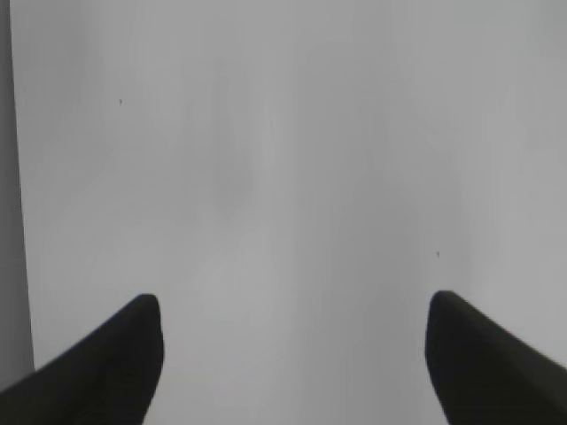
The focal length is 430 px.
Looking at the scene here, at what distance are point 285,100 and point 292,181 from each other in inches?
1.84

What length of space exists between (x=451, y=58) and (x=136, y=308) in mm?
198

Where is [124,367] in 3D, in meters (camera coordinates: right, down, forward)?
(-0.035, 0.037, 0.096)

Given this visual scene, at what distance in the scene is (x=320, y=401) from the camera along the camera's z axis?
0.826ft

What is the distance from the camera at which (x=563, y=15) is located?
0.213m

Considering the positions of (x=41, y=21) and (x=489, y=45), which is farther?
(x=41, y=21)

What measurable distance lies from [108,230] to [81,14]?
0.466 feet

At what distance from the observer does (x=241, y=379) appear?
0.264 metres

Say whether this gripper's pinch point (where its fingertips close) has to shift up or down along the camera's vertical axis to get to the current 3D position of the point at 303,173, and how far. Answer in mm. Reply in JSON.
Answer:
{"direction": "up", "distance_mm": 49}

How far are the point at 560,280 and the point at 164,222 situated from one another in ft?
0.723

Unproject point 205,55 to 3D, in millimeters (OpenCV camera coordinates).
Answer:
(-47, -86, 264)

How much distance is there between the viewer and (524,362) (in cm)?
8.3

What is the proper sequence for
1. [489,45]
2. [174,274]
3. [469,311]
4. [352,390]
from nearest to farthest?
[469,311]
[489,45]
[352,390]
[174,274]

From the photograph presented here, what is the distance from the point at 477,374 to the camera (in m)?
0.092

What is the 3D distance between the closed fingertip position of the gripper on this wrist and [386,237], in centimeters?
13.1

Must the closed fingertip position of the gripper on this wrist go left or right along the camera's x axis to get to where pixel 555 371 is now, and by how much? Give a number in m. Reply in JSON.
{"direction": "right", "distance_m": 0.047}

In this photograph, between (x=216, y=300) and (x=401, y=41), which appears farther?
(x=216, y=300)

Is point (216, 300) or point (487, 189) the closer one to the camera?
point (487, 189)

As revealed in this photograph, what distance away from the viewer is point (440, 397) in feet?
0.365

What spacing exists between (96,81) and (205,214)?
114mm

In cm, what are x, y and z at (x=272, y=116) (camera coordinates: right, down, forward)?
(-0.6, -4.8, 25.4)

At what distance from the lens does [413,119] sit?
0.764 feet

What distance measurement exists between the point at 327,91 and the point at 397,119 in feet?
0.137

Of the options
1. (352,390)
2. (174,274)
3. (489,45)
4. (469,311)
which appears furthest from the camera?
(174,274)

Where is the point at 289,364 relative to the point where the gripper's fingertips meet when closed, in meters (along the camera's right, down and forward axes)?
(0.001, 0.062, 0.136)

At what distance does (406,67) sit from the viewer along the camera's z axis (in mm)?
233

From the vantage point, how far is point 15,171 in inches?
12.24
